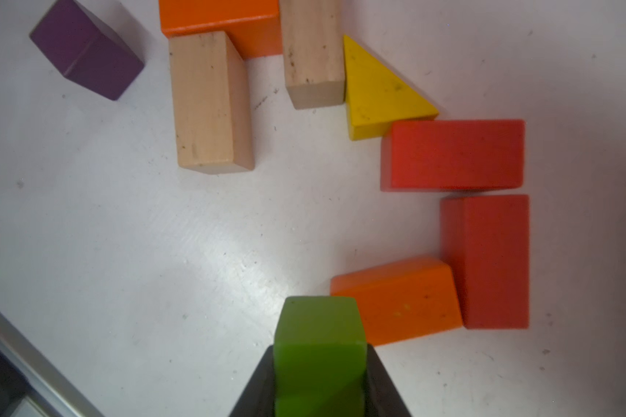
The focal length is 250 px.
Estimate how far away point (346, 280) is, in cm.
13.4
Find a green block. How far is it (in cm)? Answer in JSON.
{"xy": [321, 336], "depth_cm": 7.5}
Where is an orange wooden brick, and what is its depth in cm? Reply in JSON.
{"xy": [403, 292], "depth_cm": 11.9}
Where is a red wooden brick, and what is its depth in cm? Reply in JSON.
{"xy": [440, 155], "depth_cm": 11.3}
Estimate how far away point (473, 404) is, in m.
0.147
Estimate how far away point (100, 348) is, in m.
0.159
